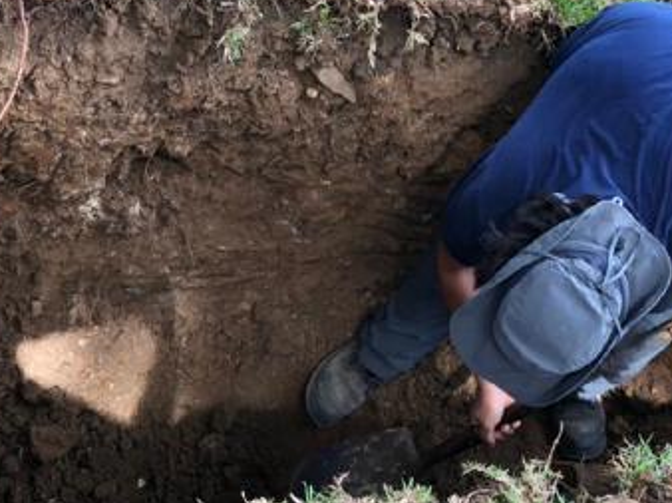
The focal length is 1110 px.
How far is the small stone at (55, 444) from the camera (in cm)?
333.4
